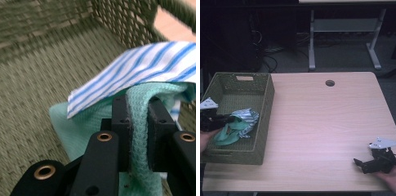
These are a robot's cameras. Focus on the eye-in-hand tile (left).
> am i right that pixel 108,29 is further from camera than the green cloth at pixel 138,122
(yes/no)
Yes.
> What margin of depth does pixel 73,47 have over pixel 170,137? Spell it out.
Two hundred twenty-one millimetres.
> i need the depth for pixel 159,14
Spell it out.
Three hundred thirty-eight millimetres.
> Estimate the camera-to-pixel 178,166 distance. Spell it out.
Sixty-four millimetres.
